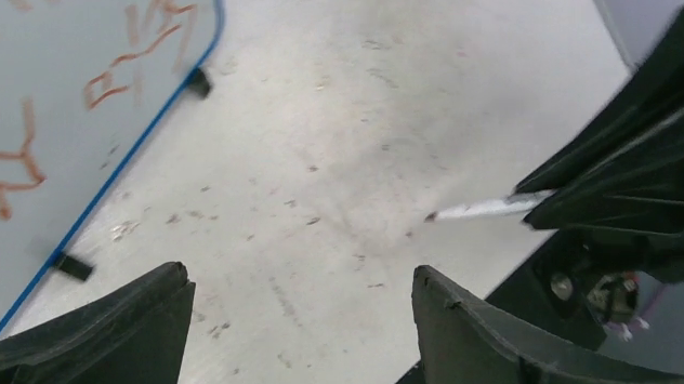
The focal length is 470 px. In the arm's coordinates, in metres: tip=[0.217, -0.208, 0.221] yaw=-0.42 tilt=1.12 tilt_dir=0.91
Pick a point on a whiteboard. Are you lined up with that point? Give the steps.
Whiteboard: pixel (31, 52)
Where the gripper would land if it went straight down: (181, 289)
Error right in the image ≈ -0.092 m
Error up in the image ≈ 0.097 m
Image right, in the arm's axes = (cos(yaw), sin(yaw)) = (cos(-0.42), sin(-0.42)) = (0.913, -0.408)
Image up, in the arm's axes = (-sin(yaw), cos(yaw)) = (0.408, 0.913)
Move = error right × image right + error up × image up = -0.092 × (0.913, -0.408) + 0.097 × (0.408, 0.913) = (-0.044, 0.126) m
Target = tip + move = (0.217, -0.208) + (-0.044, 0.126) = (0.173, -0.082) m
Length of the move = √((-0.044)² + 0.126²) = 0.133 m
Lined up (within 0.02 m)? 0.133 ≥ 0.02, so no
